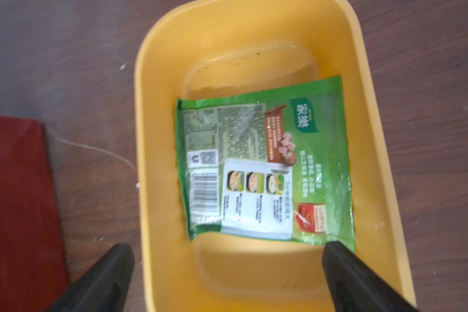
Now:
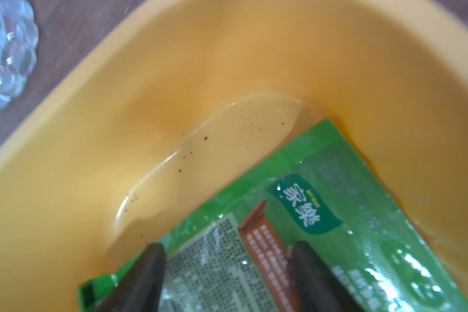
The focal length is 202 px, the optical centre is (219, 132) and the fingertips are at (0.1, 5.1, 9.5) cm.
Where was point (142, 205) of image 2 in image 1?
[210, 73]
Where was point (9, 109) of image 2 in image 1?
out of view
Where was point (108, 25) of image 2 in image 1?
out of view
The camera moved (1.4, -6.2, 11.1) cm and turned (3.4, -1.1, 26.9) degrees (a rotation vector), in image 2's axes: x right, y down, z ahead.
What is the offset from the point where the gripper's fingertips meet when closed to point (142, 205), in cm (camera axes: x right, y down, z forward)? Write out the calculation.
Match in image 1: (210, 73)
Lens distortion: small, but non-square pixels can throw off triangulation
Depth by eye ≈ 12.0 cm
Right of the camera ≈ -4.6 cm
Down from the camera ≈ 4.0 cm
Offset = (right, down, depth) − fingertips = (-4.6, 4.0, 12.0) − (0.1, 5.1, 9.5) = (-4.7, -1.1, 2.5) cm
If I closed now, would that point be between the fingertips? no
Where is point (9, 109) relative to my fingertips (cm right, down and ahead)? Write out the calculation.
Match in image 1: out of view, so can't triangulate
Depth by eye ≈ 16.0 cm
Right of the camera = (x − centre x) × depth ÷ focal length = (9 − 219) × 16.0 ÷ 202 = -16.6 cm
Down from the camera = (y − centre y) × depth ÷ focal length = (109 − 132) × 16.0 ÷ 202 = -1.8 cm
Offset = (right, down, depth) − fingertips = (-16.6, -1.8, 16.0) − (0.1, 5.1, 9.5) = (-16.7, -6.9, 6.5) cm
If I closed now, would that point be between the fingertips? no
